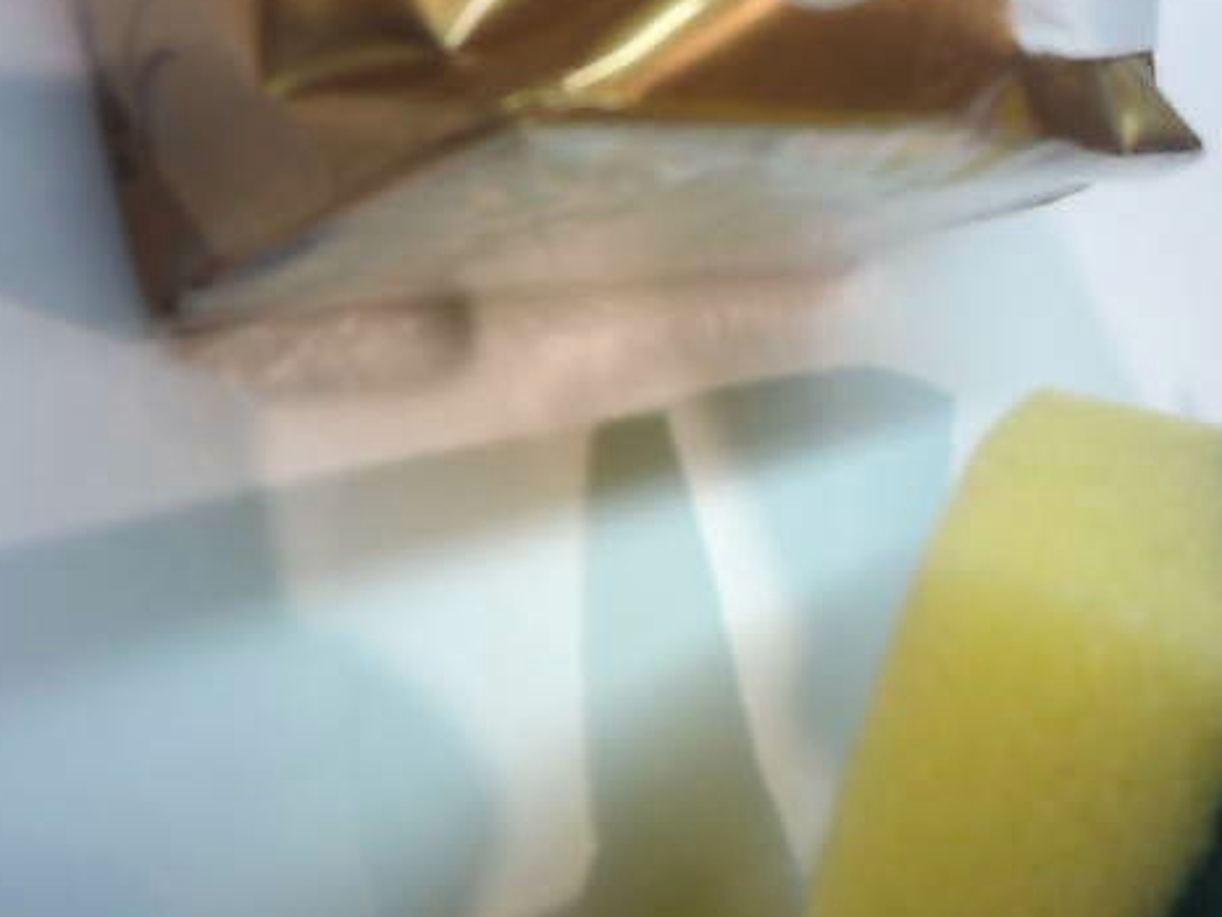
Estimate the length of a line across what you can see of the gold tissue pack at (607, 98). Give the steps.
Actual size ≈ 9.8 cm
Endpoints: (101, 98), (1162, 98)
Size in pixels = 1162 - 101 = 1061 px
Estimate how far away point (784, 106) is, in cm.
8.1
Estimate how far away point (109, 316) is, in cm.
10.2
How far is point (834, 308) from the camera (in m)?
0.166
